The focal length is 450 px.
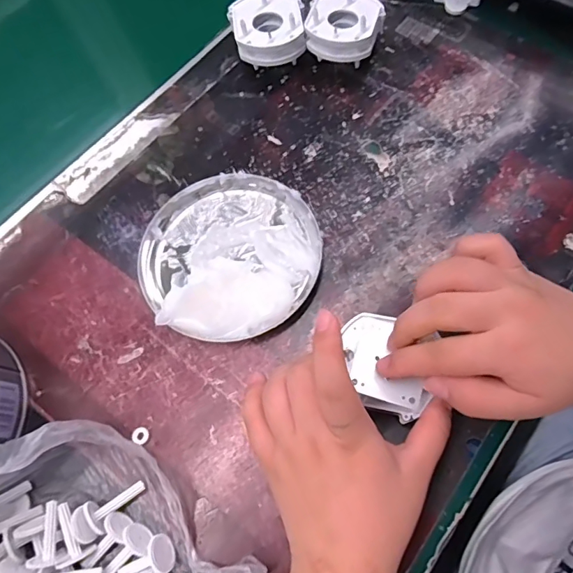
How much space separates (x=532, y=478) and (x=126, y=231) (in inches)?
16.74

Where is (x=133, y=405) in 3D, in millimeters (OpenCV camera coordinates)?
(-99, 79, 314)

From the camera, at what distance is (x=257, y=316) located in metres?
0.308

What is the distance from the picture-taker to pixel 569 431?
42.9cm

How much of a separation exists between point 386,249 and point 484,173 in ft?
0.340

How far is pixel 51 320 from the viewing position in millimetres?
344

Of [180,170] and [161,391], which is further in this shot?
[180,170]

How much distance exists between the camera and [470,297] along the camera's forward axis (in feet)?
0.707

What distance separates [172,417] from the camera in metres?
0.308

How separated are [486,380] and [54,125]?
2.709 ft

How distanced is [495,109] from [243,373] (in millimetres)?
297

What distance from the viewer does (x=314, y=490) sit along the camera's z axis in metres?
0.230

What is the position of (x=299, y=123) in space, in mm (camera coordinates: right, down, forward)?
(12, -137, 379)

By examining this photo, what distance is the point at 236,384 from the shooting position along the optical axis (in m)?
0.308

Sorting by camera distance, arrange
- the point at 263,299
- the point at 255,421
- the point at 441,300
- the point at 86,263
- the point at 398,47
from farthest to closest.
the point at 398,47
the point at 86,263
the point at 263,299
the point at 255,421
the point at 441,300

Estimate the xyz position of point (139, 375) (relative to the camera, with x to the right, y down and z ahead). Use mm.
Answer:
(-97, 60, 321)

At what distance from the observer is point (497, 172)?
33.7 centimetres

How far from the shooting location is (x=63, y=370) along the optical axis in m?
0.328

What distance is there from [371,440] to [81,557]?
183 mm

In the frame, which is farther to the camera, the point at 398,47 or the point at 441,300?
the point at 398,47

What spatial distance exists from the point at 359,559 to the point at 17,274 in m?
0.308

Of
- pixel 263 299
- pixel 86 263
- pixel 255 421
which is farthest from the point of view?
pixel 86 263

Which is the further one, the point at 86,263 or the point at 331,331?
the point at 86,263
